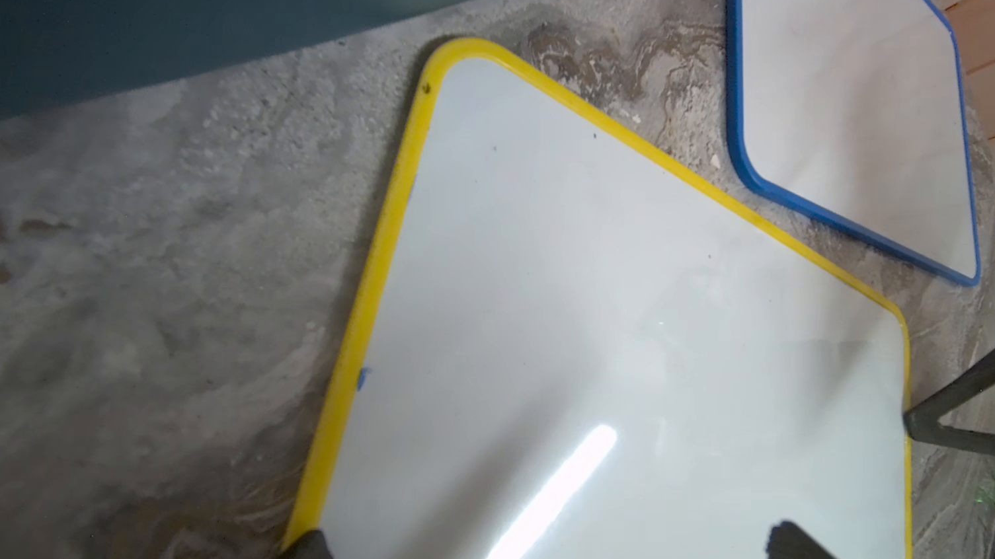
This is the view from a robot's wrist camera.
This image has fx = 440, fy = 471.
Operator: Estimate the distance between the camera and the board near (x=620, y=383).
[1] 6.0 in
[2] 12.9 in
Robot: 1
Operator: Give the two-axis move, ignoring depth, that centers the gripper on the blue-rimmed whiteboard near (x=845, y=69).
[1] left 6.9 in; up 3.1 in
[2] right 6.9 in; up 3.1 in
[3] right 6.9 in; down 3.1 in
[4] left 6.9 in; down 3.1 in
Robot: 2
Operator: Does the board near (x=620, y=383) lie on the left-hand or right-hand side of the gripper?
[1] right
[2] left
Robot: 1
Operator: Along the gripper's axis, how far is the blue-rimmed whiteboard near (x=845, y=69) ahead of the jaws?
[1] 5.0 in
[2] 9.0 in
Robot: 2
